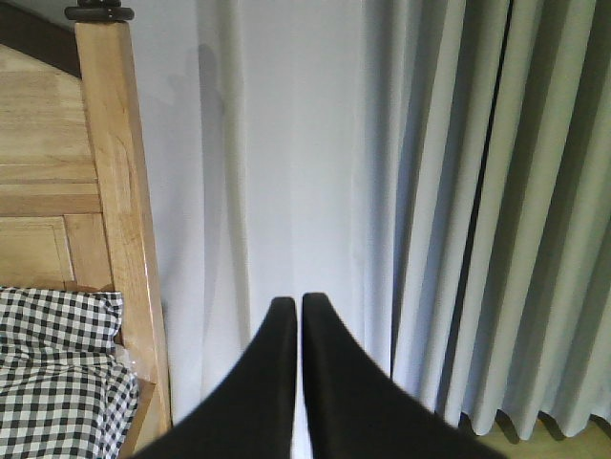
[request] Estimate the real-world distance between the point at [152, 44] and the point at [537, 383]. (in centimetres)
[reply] 116.9 cm
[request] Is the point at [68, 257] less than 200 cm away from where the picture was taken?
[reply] yes
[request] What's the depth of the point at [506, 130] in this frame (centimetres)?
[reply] 94.1 cm
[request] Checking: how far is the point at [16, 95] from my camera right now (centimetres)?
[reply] 71.6 cm
